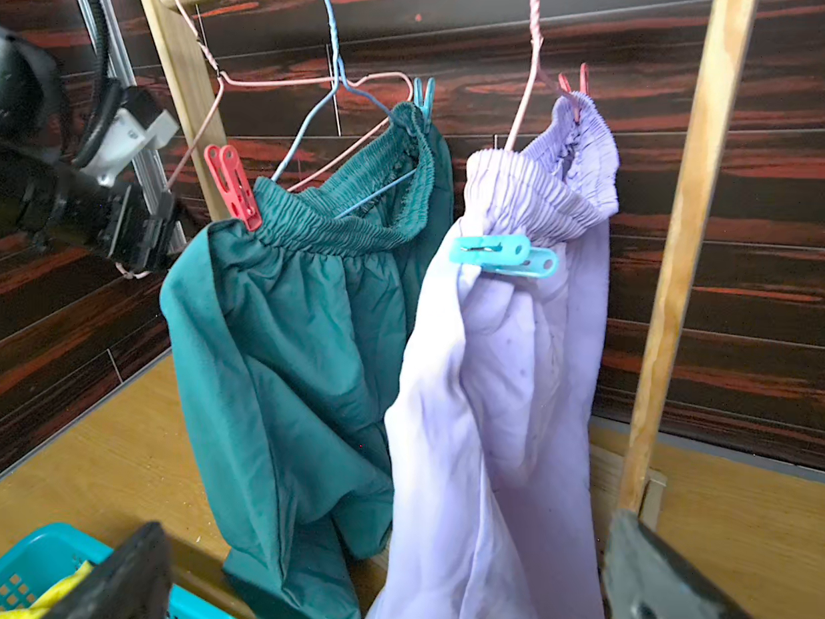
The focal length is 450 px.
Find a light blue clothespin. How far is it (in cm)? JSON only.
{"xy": [500, 254], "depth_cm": 20.1}
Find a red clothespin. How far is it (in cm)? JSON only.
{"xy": [219, 157], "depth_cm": 28.9}
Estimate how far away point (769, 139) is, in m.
0.432
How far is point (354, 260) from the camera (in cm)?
40.2
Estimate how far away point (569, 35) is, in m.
0.472
